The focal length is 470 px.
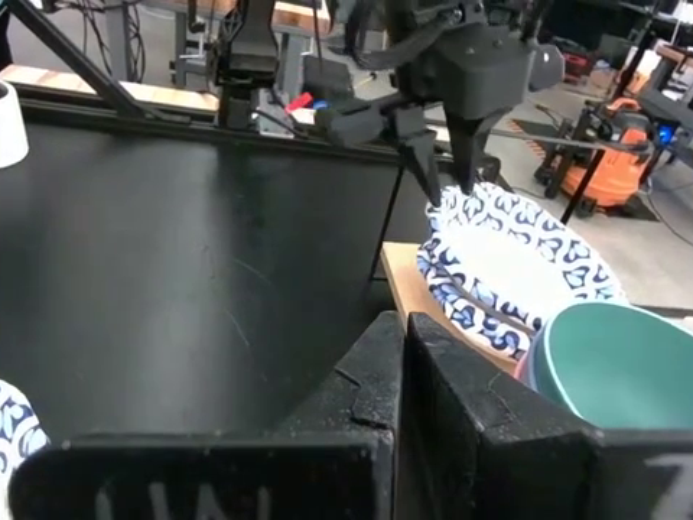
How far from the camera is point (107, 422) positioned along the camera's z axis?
1.084 ft

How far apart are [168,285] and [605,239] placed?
273.0 cm

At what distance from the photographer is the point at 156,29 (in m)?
2.571

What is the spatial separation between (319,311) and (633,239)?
2.810m

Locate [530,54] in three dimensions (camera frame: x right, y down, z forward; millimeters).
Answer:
(109, -121, 272)

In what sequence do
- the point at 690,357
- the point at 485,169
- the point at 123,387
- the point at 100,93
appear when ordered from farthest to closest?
the point at 485,169 > the point at 100,93 > the point at 123,387 > the point at 690,357

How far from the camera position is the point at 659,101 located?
10.843ft

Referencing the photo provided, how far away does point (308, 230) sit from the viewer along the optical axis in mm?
564

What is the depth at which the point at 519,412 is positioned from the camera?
0.203 ft

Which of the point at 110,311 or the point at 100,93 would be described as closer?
the point at 110,311

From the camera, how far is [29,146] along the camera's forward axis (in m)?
0.598

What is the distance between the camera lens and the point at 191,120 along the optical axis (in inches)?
28.12

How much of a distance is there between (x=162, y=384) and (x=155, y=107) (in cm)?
51.4

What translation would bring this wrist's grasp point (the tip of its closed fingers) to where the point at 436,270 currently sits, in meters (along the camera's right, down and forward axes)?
(0.058, -0.010, 0.273)

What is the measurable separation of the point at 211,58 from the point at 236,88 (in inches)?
1.95

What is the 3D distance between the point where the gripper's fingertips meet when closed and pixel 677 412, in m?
0.275

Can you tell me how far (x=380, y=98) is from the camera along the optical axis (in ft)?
1.041

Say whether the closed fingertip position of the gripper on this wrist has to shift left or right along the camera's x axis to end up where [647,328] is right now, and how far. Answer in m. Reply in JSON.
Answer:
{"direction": "right", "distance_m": 0.177}

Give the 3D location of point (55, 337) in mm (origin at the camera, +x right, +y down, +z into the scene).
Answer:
(-228, 61, 379)

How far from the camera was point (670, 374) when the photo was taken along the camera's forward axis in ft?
0.957

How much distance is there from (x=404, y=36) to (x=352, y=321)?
0.256 metres

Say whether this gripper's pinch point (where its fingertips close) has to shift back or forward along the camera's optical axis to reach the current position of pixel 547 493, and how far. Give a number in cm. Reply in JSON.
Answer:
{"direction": "back", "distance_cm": 6.7}

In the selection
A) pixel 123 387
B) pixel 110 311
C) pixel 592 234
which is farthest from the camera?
pixel 592 234

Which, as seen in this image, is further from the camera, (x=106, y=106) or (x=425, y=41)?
(x=106, y=106)

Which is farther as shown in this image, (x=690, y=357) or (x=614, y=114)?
(x=614, y=114)

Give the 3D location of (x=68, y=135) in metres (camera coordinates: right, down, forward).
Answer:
(-0.367, -0.165, 0.637)

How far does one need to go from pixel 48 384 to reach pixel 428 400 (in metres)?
0.352
